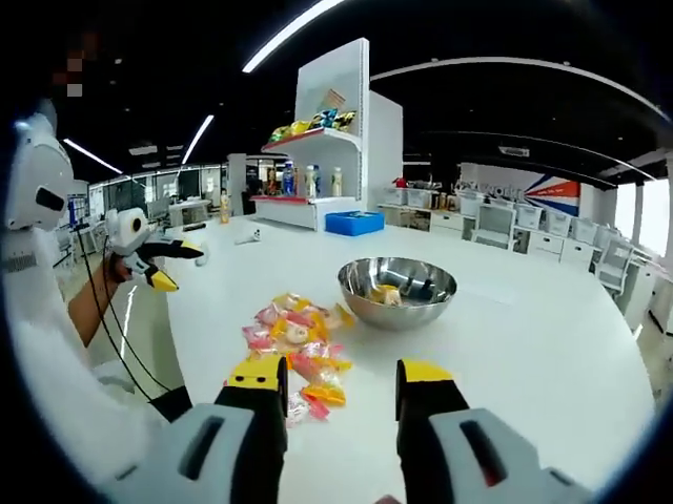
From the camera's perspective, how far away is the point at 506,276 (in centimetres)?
57.5

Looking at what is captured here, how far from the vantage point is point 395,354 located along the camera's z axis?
303mm

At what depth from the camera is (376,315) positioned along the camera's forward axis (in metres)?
0.30

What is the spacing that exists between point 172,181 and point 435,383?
7.63 metres

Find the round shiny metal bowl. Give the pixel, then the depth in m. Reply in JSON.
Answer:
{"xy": [396, 291], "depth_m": 0.419}

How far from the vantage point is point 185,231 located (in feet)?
3.86

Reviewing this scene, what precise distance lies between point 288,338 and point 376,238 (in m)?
0.76

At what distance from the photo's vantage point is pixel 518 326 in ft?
1.09

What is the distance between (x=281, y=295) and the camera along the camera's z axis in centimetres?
43.5

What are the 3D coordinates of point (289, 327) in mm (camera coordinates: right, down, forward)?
(-91, 118, 331)

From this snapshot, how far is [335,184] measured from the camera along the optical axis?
1.26m

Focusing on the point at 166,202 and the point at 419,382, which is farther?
the point at 166,202

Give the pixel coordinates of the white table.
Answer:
(547,347)

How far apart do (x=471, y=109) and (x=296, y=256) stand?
4.24 m

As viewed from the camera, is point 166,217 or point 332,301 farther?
point 166,217

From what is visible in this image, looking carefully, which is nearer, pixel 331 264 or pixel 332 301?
pixel 332 301

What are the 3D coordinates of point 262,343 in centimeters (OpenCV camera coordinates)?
(-12.3, 13.3, 28.7)

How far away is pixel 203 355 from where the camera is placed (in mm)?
264

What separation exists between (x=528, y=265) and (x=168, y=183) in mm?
7801
